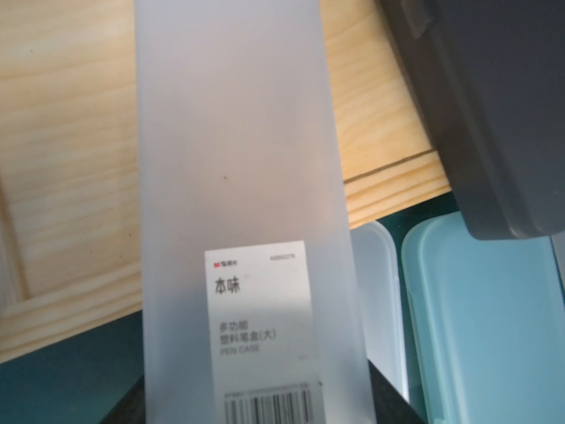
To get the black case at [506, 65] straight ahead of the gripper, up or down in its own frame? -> The gripper should go up.
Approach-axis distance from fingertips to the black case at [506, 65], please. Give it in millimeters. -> 58 mm more.
